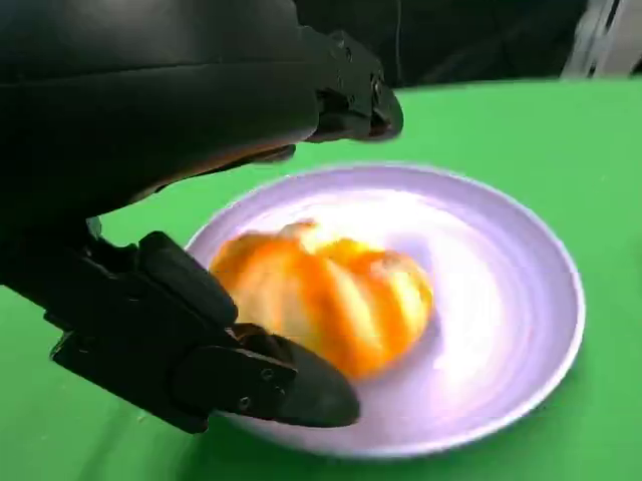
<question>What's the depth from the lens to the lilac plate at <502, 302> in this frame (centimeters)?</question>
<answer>20.8 cm</answer>
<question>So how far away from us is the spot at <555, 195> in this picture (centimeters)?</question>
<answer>29.1 cm</answer>
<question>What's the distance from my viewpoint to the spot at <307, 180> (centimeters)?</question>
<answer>29.0 cm</answer>
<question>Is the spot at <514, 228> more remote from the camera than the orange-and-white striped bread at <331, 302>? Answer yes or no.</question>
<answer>yes</answer>
